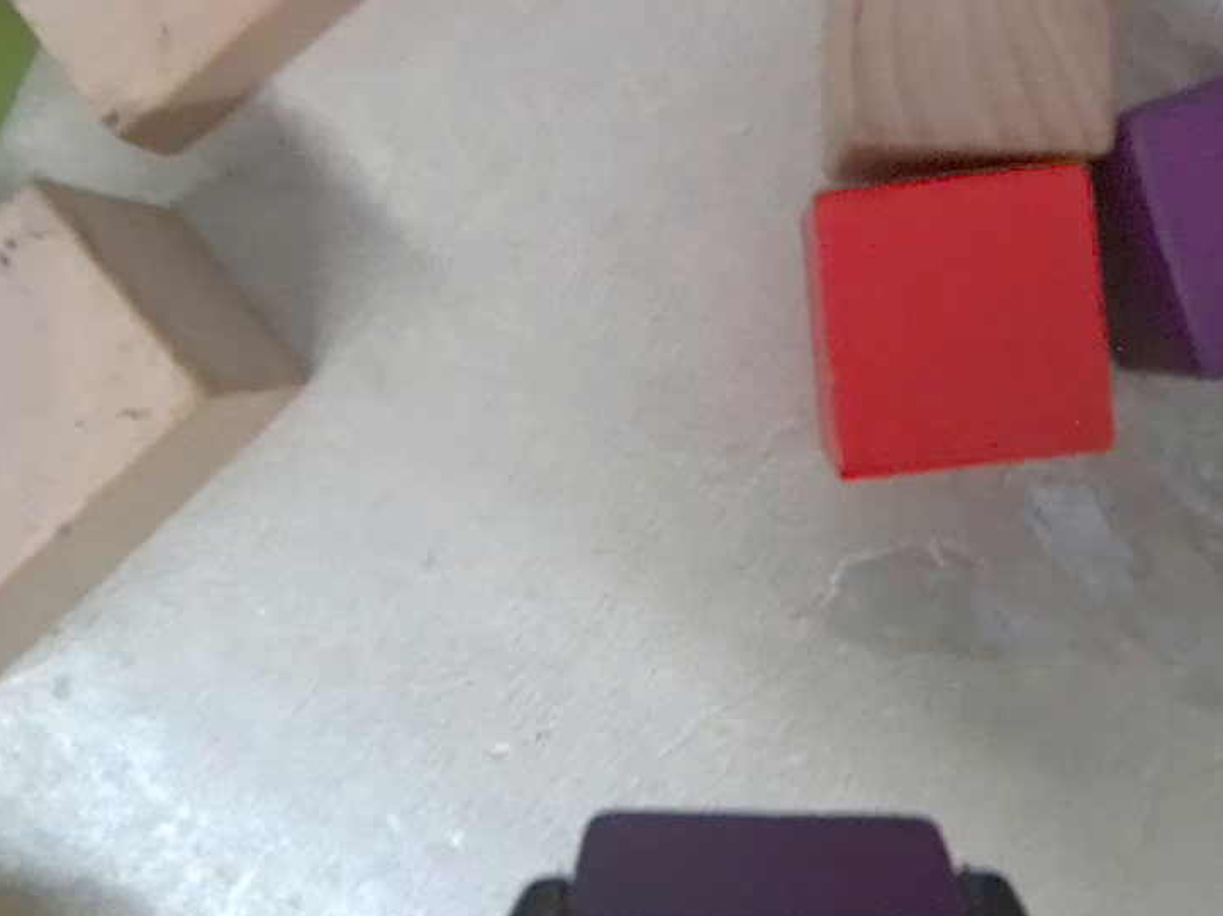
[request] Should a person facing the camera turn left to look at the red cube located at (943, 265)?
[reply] yes
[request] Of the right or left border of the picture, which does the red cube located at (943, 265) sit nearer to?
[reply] right
